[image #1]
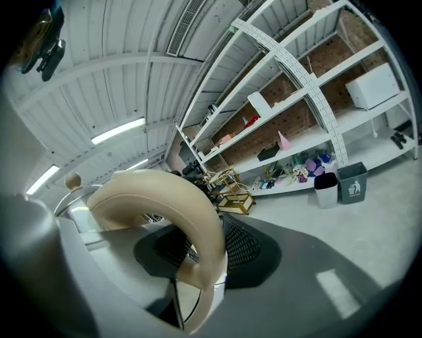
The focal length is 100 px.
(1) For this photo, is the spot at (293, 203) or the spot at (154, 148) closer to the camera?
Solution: The spot at (293, 203), it seems.
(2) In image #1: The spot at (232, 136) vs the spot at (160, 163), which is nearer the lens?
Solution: The spot at (232, 136), it seems.
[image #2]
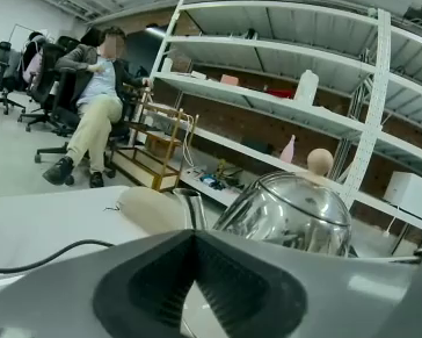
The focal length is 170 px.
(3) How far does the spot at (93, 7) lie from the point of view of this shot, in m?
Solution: Maybe 2.66 meters.
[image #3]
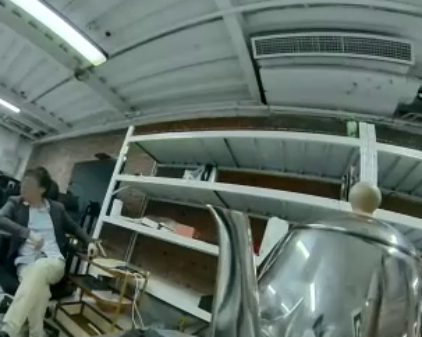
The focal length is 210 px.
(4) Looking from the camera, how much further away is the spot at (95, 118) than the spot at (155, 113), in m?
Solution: 0.93 meters more distance.
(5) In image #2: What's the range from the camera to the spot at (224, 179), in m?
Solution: It's about 1.66 meters away.
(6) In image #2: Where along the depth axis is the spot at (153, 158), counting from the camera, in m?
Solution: About 1.62 meters from the camera.
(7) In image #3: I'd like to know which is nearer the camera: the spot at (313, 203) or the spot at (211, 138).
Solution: It looks like the spot at (313, 203) is nearer.
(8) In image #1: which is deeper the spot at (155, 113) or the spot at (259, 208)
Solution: The spot at (155, 113), it's more distant.
